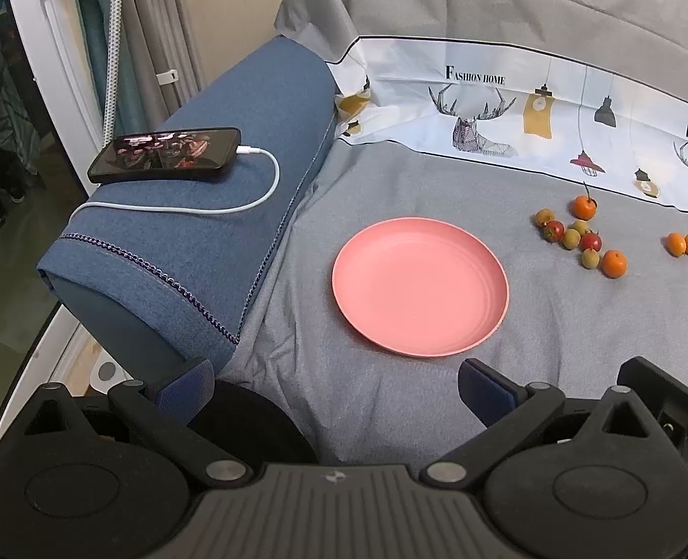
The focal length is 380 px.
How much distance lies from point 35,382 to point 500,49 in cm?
136.1

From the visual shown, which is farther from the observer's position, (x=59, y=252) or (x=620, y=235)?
(x=620, y=235)

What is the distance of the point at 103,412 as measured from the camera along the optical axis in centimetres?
8.1

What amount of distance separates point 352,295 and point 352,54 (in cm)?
47.3

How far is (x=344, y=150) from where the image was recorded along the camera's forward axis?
0.617m

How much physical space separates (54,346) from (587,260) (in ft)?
4.079

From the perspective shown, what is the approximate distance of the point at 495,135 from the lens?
0.638 meters

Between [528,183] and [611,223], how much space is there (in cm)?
15.9

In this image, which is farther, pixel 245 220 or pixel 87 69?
pixel 87 69

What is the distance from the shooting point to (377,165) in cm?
58.0

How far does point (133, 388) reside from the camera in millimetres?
91

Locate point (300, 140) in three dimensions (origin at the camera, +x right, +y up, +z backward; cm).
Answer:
(-6.0, 19.2, -49.3)

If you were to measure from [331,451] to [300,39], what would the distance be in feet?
2.293

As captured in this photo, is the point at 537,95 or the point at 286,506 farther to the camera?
the point at 537,95

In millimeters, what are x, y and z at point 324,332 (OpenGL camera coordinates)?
(-20, -54, -383)

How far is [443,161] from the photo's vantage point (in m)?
0.597

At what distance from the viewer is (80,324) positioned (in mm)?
933

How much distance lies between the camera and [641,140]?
0.588 meters

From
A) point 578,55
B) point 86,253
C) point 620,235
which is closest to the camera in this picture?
point 86,253

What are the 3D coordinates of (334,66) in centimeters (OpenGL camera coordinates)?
(-1.7, 38.6, -60.8)

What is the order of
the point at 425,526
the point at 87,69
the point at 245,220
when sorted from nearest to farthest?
1. the point at 425,526
2. the point at 245,220
3. the point at 87,69

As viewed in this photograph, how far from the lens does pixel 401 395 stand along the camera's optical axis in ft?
1.140

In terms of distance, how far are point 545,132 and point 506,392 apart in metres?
0.720
